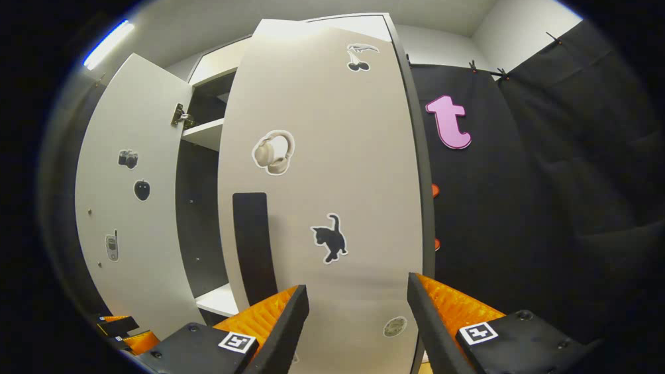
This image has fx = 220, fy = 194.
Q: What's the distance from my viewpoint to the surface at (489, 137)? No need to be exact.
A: About 73 centimeters
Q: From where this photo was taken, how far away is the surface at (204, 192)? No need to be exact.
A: About 48 centimeters
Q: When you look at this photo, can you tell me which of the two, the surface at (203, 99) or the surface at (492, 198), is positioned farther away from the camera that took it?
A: The surface at (492, 198)
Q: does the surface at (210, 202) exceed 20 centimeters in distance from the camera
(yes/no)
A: Yes
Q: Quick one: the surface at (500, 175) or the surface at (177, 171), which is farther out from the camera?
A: The surface at (500, 175)
